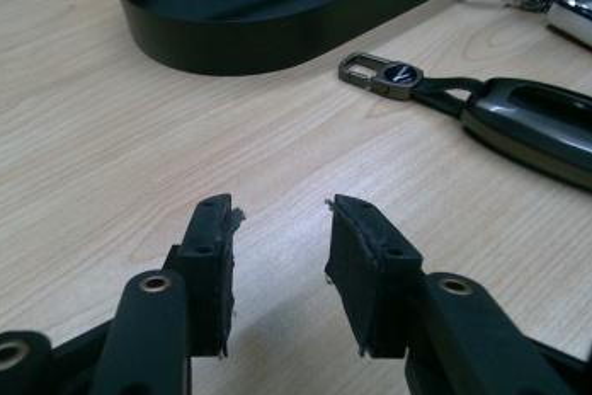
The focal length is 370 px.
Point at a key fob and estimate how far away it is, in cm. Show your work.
Position in the image: (540, 123)
Edges: (529, 165), (555, 88)
Span in the image = √((555 − 529)² + (165 − 88)²) = 81 px
True span ≈ 3.5 cm
Depth = focal length × true span ÷ span in the image = 370 × 3.5 ÷ 81 = 16.0 cm
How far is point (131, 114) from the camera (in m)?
0.19
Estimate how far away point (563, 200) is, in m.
0.15
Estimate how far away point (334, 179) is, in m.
0.16
